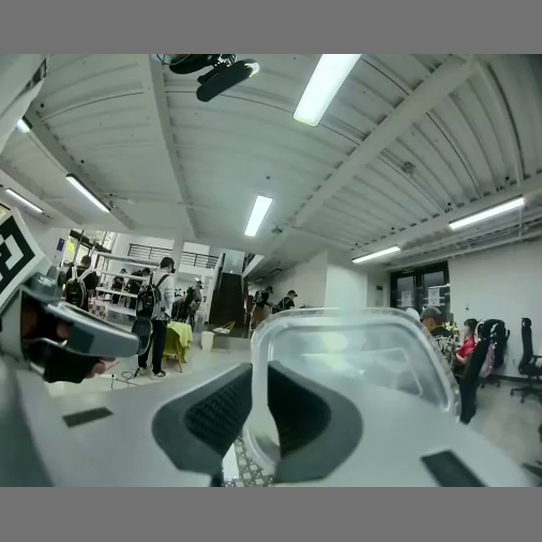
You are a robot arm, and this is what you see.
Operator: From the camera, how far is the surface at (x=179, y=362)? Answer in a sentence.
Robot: In camera coordinates, the surface at (x=179, y=362) has a depth of 2.04 m.
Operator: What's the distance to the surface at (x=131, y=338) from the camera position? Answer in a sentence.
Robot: Along the camera's viewing axis, the surface at (x=131, y=338) is 0.13 m out.
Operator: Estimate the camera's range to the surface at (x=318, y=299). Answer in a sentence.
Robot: The z-distance from the camera to the surface at (x=318, y=299) is 3.92 m.
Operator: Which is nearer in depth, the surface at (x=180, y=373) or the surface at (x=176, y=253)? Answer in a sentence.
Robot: Of the surface at (x=180, y=373) and the surface at (x=176, y=253), the camera is closer to the surface at (x=180, y=373).
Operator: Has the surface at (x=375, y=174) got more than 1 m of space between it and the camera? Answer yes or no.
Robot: yes
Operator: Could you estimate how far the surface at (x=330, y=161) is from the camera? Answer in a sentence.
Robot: The picture puts the surface at (x=330, y=161) at a depth of 1.67 m.
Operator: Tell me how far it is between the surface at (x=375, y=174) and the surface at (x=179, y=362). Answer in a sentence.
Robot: Taking depth into account, the surface at (x=375, y=174) and the surface at (x=179, y=362) are 3.82 m apart.
